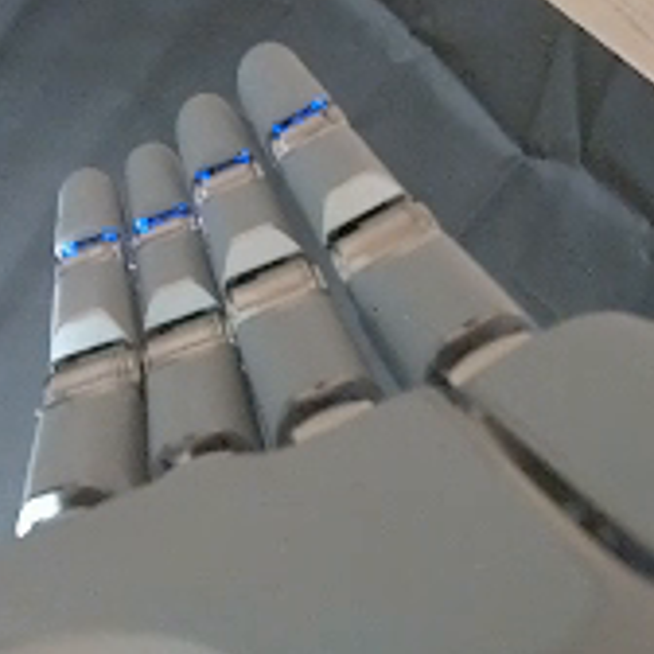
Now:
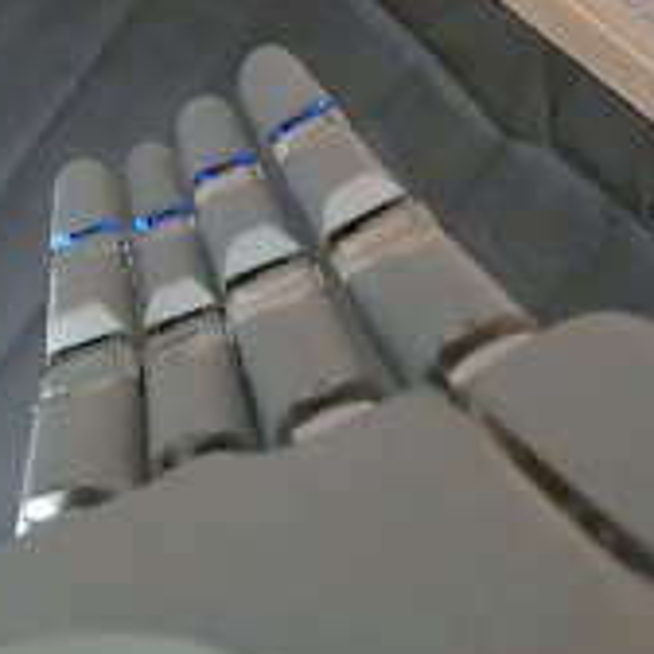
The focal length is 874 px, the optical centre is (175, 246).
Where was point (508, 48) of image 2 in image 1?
[526, 38]
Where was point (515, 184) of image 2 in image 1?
[537, 215]
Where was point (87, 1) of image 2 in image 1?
out of view
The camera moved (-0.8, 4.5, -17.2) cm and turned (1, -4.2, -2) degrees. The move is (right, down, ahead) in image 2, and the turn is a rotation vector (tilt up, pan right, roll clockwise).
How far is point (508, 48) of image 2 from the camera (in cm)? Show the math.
Same point in image 1: (526, 38)
Lens distortion: small, but non-square pixels can throw off triangulation
Depth by eye ≈ 66.8 cm
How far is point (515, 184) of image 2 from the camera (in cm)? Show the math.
Same point in image 1: (537, 215)
Lens distortion: small
With the camera's turn undone = (537, 215) rotated by (-1, 4.2, 2) degrees = (615, 244)
Shift in x = 615 - 515 = 100 px
Pixels from centre = 615 - 175 = 440 px
Depth = (focal length * move right - pixels from centre * move ahead) / shift = (874 * (-0.8) - 440 * (-17.2)) / 100 = (-699.2 - (-7568)) / 100 = 6868.8 / 100 = 68.7 cm
